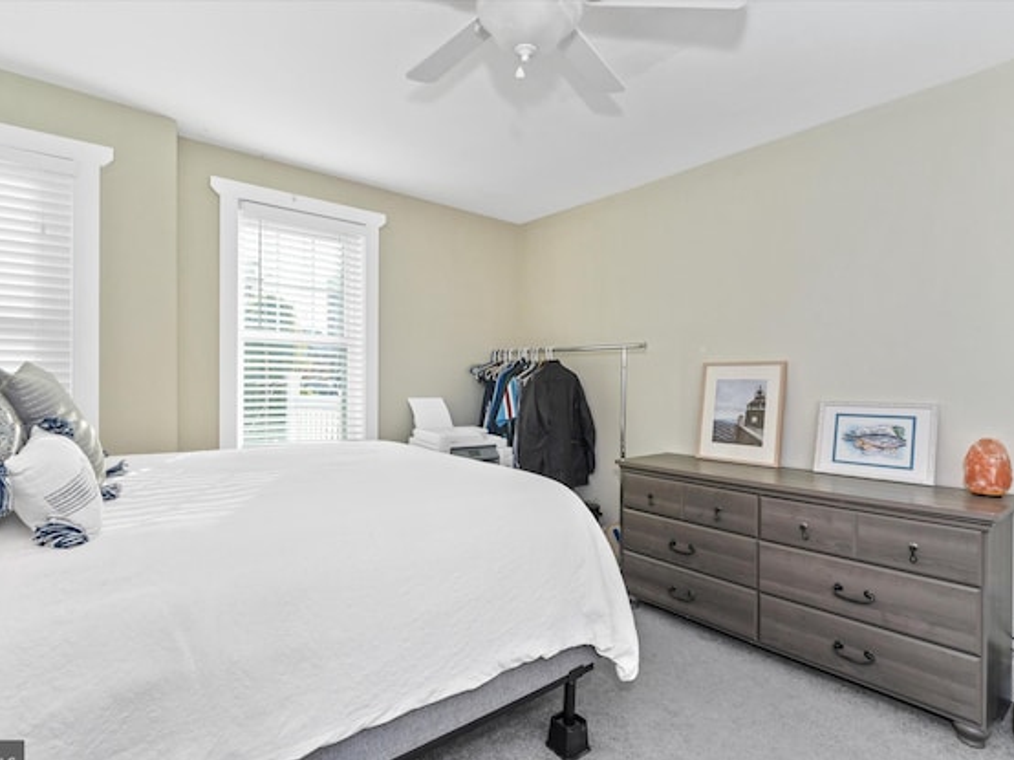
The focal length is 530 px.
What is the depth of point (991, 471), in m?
2.053
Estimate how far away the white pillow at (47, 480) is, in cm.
114.9
